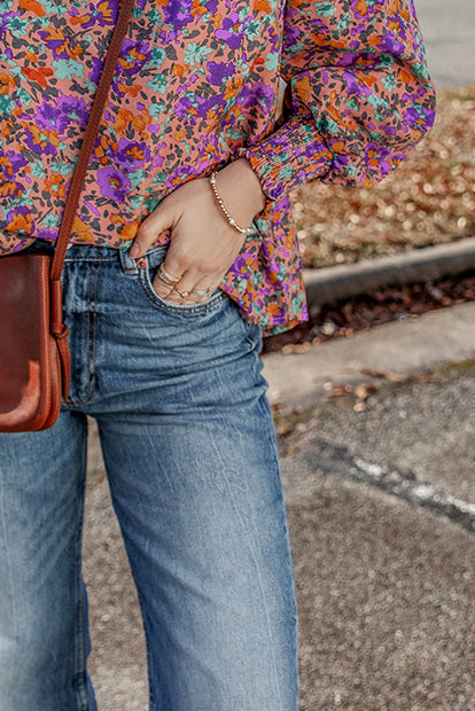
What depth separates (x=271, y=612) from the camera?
143 centimetres

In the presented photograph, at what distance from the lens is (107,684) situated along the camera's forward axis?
2532 millimetres

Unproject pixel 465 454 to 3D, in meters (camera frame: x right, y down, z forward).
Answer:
(0.71, 0.32, 3.72)

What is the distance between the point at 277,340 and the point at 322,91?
304 cm

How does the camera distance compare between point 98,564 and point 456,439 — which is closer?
point 98,564

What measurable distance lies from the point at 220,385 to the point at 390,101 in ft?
1.42

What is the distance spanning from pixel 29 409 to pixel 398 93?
0.63m

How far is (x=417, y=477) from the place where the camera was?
11.6 feet

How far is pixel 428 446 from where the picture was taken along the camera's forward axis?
375 cm

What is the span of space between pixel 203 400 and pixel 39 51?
1.53 ft

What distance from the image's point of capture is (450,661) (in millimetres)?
2681

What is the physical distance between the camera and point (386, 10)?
4.98 feet

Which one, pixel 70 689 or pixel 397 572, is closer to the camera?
pixel 70 689

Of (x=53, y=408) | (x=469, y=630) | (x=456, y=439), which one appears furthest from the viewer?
(x=456, y=439)

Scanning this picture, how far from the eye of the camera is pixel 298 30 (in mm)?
1535

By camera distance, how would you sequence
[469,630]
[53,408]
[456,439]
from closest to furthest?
[53,408], [469,630], [456,439]

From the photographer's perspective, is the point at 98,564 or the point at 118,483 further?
the point at 98,564

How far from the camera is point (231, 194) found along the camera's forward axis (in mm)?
1445

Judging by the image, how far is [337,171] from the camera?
1.61 m

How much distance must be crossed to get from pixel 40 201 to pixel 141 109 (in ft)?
0.54

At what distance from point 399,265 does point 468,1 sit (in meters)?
17.4

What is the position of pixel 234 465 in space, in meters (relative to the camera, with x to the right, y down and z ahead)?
(0.00, 0.14, 1.44)

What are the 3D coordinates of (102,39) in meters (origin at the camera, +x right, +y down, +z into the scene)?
(-0.16, -0.38, 1.40)
